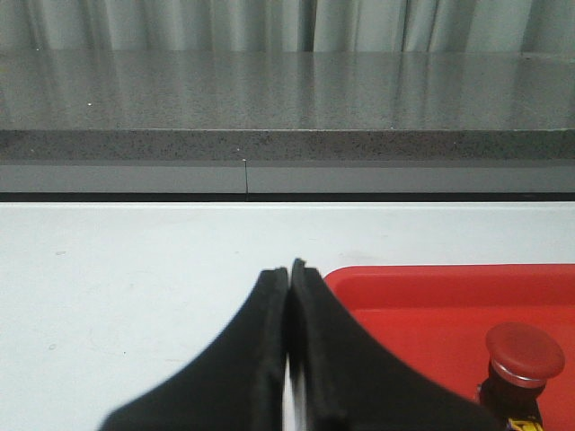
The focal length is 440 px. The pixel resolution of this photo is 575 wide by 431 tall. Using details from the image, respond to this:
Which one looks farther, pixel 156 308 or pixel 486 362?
pixel 156 308

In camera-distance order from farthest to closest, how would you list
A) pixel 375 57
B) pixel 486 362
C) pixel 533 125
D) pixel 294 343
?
pixel 375 57
pixel 533 125
pixel 486 362
pixel 294 343

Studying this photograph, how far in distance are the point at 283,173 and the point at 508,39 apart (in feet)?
2.71

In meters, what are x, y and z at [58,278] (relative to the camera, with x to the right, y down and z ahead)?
(-0.216, 0.079, 0.419)

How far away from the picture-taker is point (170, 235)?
0.49 meters

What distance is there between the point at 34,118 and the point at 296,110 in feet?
1.09

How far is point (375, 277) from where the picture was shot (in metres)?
0.37

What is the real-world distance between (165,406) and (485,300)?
1.214ft

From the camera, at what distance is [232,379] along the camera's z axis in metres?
0.07

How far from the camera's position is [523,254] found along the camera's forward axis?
0.46 m

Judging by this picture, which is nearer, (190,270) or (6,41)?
(190,270)

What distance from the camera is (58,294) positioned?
1.313 ft

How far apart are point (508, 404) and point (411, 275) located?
0.454 feet

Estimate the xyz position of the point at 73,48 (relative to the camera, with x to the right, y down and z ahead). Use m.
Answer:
(-0.531, -0.362, 1.097)

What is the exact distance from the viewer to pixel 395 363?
7.3 cm

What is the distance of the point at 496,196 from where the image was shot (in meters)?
0.57

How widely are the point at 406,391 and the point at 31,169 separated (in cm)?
59.6

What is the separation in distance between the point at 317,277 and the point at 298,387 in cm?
3.0

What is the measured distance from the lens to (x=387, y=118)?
55.7cm

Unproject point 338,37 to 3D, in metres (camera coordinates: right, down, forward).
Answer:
(0.121, -0.385, 1.075)

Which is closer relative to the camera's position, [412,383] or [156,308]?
[412,383]

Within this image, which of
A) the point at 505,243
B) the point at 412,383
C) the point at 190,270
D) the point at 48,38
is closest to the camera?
the point at 412,383

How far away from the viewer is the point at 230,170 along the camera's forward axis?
0.55m
